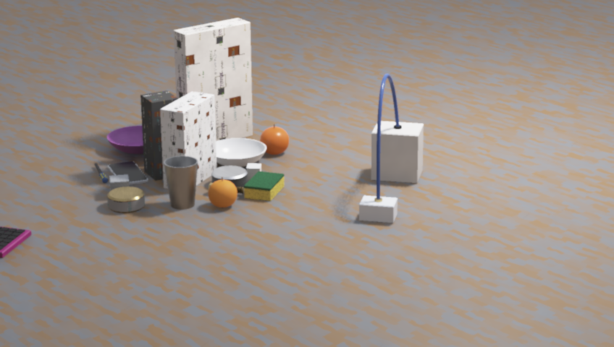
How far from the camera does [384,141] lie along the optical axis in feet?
11.693

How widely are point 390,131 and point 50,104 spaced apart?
3.615 ft

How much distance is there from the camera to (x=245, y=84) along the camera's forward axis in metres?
3.859

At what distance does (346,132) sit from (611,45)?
3.839 ft

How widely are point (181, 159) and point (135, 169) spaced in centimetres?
23.9

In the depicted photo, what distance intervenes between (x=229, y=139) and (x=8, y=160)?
1.825ft

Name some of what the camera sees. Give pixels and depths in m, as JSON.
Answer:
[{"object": "block", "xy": [253, 169], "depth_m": 3.600}, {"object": "sponge", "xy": [263, 186], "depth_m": 3.490}]

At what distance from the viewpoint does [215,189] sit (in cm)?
342.4

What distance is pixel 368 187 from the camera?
3.564 meters

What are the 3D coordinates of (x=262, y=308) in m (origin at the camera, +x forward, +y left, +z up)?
(2.959, 0.088, -0.267)

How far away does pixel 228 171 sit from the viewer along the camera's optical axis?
357.3cm

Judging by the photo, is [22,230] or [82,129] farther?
[82,129]

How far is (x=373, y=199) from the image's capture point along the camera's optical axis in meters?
3.383

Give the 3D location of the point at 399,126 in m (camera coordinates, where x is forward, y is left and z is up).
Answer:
(3.589, -0.221, 0.114)

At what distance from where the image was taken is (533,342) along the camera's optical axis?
281.4 cm

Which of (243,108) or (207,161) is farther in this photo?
(243,108)

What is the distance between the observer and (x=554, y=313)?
9.604 feet

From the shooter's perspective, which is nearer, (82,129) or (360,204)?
(360,204)
